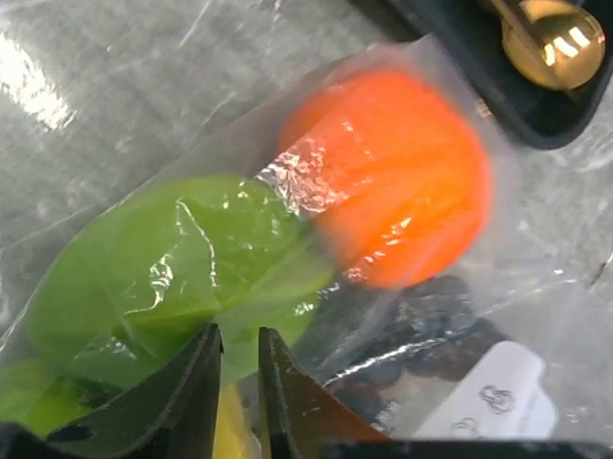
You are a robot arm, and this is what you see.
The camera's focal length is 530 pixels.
If the robot picked up the gold spoon at 571,32, it would carry it to the green fruit at 197,251 by moving it to the left in the frame.
the depth move for the green fruit at 197,251 to reach the gold spoon at 571,32, relative to the camera, is farther
Considering only the image's vertical axis, the way the gold spoon at 571,32 lies from the green fruit at 197,251 is up.
